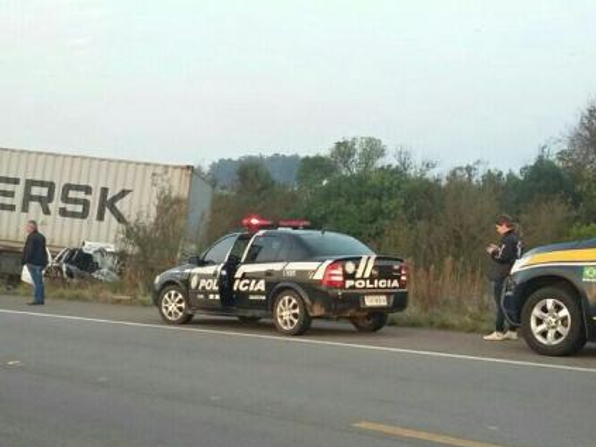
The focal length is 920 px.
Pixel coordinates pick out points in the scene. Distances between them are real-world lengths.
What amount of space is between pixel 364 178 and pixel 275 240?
175 ft

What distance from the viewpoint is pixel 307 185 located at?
7949 centimetres

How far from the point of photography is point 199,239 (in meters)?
22.9

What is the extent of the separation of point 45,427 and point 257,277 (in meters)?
6.75

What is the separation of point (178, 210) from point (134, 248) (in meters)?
1.35

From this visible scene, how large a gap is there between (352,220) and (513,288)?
53564 millimetres

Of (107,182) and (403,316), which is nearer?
(403,316)

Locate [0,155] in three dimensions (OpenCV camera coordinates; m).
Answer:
(-8.53, -1.94, 26.39)

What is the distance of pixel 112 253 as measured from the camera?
23989mm

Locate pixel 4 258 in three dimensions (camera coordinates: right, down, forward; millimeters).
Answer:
(-8124, 977, 25512)

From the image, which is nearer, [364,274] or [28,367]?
[28,367]

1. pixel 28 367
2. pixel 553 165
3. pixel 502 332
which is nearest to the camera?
pixel 28 367

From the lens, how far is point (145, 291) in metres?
20.0

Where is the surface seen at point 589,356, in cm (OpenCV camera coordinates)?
(337, 153, 1052)

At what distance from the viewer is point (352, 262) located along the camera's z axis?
40.7 feet

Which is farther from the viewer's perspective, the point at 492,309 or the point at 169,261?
the point at 169,261

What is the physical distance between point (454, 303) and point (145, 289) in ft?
25.4

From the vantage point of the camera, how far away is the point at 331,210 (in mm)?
66030

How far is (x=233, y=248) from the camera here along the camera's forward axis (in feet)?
45.0

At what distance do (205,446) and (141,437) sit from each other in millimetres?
530

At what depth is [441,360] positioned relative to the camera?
10009 mm

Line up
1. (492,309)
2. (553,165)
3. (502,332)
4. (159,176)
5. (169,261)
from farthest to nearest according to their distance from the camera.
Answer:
(553,165) → (159,176) → (169,261) → (492,309) → (502,332)

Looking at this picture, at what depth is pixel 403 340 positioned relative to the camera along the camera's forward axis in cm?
1216
